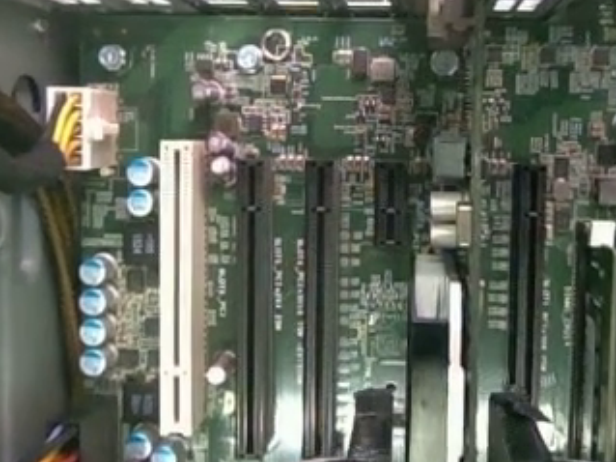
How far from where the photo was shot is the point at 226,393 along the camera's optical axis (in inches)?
9.44

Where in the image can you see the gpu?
(448, 341)

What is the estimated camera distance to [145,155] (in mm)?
236

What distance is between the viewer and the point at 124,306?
0.790 feet

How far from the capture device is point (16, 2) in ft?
0.698

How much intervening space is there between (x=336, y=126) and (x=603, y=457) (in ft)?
0.420

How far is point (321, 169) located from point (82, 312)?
8.5cm

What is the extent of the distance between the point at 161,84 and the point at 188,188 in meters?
0.034

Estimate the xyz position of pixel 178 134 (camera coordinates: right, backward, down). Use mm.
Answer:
(-38, -235, -29)

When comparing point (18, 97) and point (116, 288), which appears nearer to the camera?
point (18, 97)

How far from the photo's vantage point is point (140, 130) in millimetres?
236

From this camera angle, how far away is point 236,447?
0.789ft

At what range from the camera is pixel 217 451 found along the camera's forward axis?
24.3cm

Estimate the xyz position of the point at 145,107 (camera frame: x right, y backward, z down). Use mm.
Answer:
(-48, -235, -37)

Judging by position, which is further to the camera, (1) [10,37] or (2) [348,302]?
(2) [348,302]

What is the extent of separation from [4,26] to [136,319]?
92mm

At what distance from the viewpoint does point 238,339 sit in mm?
237
